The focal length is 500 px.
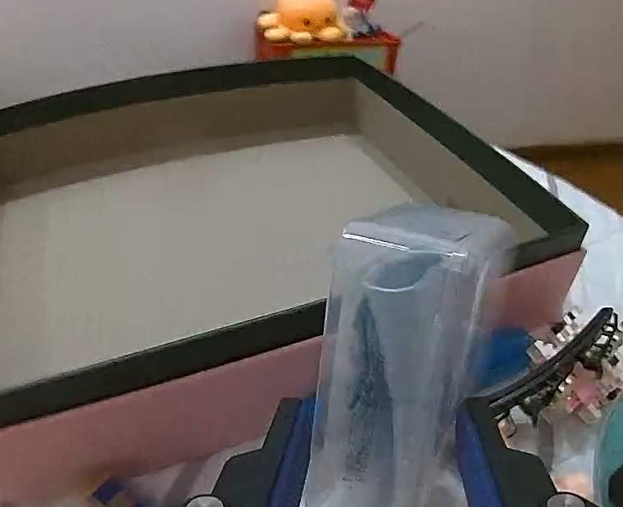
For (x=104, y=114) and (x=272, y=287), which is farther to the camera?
(x=104, y=114)

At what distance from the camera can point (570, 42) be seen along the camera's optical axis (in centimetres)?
160.2

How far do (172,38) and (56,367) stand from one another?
1154 millimetres

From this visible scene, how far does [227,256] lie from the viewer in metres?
0.269

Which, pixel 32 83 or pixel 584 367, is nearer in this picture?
pixel 584 367

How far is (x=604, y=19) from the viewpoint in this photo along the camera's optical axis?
5.164 ft

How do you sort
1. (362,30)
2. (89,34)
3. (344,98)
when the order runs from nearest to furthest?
(344,98)
(89,34)
(362,30)

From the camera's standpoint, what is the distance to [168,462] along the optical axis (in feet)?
0.575

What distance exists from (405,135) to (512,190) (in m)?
0.094

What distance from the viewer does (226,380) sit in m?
0.165

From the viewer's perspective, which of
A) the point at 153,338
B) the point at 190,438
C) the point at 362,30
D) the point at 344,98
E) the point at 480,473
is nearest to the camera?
the point at 480,473

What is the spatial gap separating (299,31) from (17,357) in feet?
3.404

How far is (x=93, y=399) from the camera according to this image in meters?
0.143

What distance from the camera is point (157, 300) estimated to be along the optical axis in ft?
0.793

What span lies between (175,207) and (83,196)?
2.61 inches

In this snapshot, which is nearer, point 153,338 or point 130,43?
point 153,338

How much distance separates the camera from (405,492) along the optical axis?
11.9 centimetres

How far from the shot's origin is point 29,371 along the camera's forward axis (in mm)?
199

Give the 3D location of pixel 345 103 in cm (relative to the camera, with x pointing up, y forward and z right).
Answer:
(11.5, 37.7, 2.4)

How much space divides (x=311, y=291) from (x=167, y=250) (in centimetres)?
8.4

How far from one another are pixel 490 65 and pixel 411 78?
311 millimetres

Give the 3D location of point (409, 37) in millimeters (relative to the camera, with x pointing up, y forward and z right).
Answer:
(653, 1404, 277)

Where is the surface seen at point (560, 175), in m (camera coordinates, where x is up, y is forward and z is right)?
(0.327, 1.846, 0.991)
